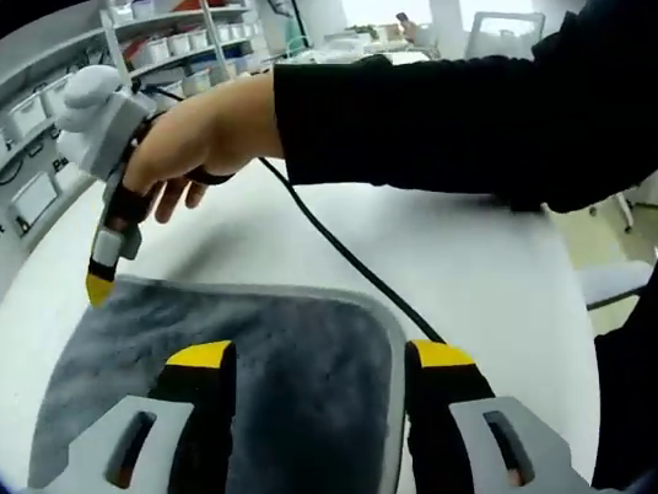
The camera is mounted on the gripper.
<question>Compute the depth of the spot at (200,401) in camera coordinates.</question>
<answer>About 6.5 cm</answer>
<question>Which one is closer up, the grey towel at (289,391) or the spot at (248,326)?</question>
<answer>The grey towel at (289,391)</answer>
<question>depth of the table at (499,269)</question>
<answer>About 15.9 cm</answer>
<question>Compute the depth of the spot at (106,207) in camera coordinates.</question>
<answer>About 13.1 cm</answer>
<question>Any idea how far the table at (499,269) is from the spot at (489,396)?</question>
<answer>About 12.1 cm</answer>
<question>Is the spot at (156,334) in excess of 30 cm from the lens?</question>
<answer>No</answer>
